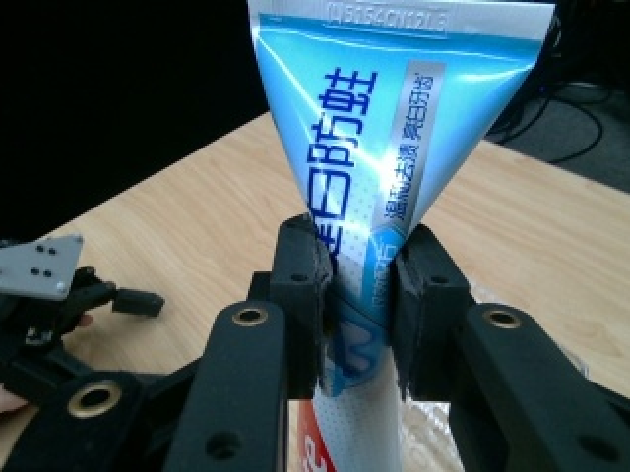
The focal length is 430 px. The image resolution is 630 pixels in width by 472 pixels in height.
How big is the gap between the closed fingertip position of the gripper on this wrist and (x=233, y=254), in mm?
329

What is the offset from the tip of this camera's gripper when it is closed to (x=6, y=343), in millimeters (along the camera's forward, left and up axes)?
(160, 206, -62)

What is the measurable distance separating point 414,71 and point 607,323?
1.069 feet

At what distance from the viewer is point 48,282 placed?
26.3cm

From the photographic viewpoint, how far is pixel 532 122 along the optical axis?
156.4 centimetres

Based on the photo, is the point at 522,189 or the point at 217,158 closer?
the point at 522,189

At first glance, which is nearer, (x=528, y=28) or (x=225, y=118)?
(x=528, y=28)

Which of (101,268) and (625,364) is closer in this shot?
(625,364)

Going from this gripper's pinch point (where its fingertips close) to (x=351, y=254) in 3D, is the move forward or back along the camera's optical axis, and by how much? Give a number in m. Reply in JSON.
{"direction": "back", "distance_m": 0.024}

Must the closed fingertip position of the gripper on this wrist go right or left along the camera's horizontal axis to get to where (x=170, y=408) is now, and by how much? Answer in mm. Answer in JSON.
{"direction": "left", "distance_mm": 31}

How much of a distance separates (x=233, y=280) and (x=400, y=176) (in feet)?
1.109

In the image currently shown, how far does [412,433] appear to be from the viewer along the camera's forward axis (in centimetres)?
27.9

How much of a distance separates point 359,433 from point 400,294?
0.037 metres

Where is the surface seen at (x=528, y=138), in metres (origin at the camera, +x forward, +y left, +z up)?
(1.518, -0.761, 0.348)

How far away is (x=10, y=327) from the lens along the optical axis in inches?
10.94

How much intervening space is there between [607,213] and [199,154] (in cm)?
46.5

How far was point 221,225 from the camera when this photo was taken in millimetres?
461

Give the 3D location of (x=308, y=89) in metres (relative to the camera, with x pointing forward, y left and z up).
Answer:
(0.085, 0.001, 0.029)

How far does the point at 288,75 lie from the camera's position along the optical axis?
0.283 ft

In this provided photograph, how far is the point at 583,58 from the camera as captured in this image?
1.603 meters

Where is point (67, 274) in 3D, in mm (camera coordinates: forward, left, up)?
(275, 159, -25)

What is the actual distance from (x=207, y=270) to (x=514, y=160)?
0.347 meters

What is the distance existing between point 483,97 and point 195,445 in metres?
0.075

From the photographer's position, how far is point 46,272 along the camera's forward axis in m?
0.266

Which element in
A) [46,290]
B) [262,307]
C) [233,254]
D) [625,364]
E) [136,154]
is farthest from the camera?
[136,154]

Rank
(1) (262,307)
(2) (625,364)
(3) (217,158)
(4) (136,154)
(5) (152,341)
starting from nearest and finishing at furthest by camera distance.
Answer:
(1) (262,307) → (2) (625,364) → (5) (152,341) → (3) (217,158) → (4) (136,154)

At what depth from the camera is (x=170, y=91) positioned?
72.7 cm
